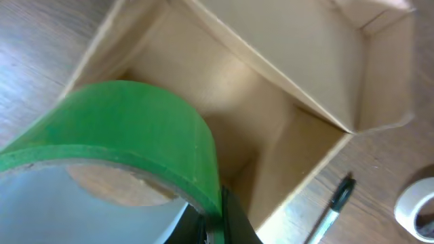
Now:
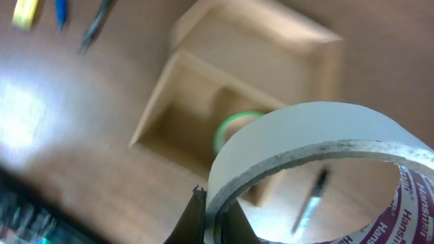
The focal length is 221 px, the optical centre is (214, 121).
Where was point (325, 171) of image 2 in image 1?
[349, 181]
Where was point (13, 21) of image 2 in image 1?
out of view
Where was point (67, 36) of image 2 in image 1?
out of view
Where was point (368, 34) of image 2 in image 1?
out of view
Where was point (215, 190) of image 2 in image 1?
moved
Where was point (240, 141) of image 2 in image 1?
moved
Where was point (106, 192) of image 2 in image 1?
hidden
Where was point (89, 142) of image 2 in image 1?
hidden
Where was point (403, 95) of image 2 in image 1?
out of view
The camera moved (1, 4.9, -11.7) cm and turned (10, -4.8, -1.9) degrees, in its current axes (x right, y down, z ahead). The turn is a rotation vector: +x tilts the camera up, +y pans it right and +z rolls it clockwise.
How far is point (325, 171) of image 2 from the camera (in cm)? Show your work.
In image 1: (349, 181)
Lens distortion: small
Corrected for the turn = (349, 181) rotated by (-10, 4.8, 1.9) degrees = (384, 236)
Disparity in y = 236 - 171 = 65 px
Pixels from centre = 236 - 121 = 115 px
Depth = (focal length * move down - pixels from centre * move ahead) / disparity = (221 * 4.9 - 115 * (-11.7)) / 65 = (1082.9 - (-1345.5)) / 65 = 2428.4 / 65 = 37.4 cm
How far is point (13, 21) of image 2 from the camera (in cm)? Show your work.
In image 1: out of view, so can't triangulate
Depth by eye ≈ 38.1 cm
